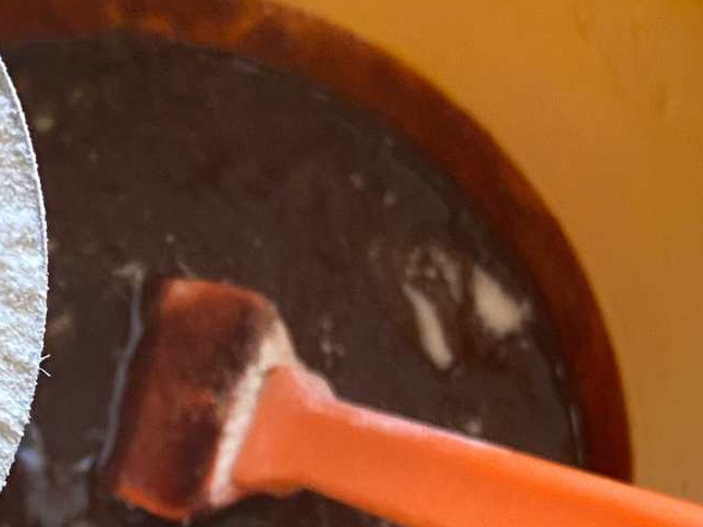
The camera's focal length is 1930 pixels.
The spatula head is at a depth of three hundred twenty-seven millimetres.
